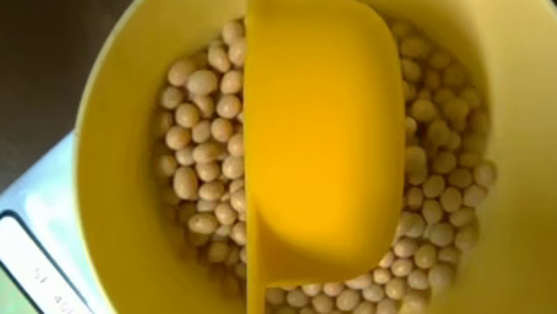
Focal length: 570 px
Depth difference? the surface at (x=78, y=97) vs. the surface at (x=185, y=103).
5.8 centimeters

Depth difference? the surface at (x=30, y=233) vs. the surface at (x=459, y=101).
3.3 centimeters

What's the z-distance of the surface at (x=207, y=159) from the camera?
15.7 centimeters

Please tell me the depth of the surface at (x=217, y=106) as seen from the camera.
15.8 centimeters

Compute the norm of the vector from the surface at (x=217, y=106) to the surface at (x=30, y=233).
8.9 centimeters

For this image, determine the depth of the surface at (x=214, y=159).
15.8 centimeters

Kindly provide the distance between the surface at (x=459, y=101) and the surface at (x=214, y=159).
6.9 centimeters

